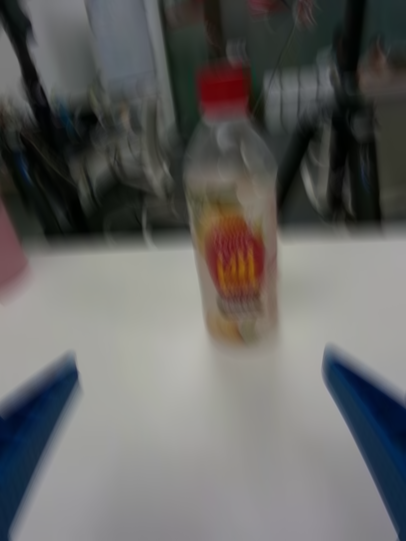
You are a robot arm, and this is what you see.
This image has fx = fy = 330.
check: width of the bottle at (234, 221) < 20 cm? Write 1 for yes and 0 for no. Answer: 1
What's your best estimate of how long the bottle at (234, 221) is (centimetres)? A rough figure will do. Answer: 21 cm.
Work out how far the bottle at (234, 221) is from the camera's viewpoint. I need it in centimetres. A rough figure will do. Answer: 23 cm.
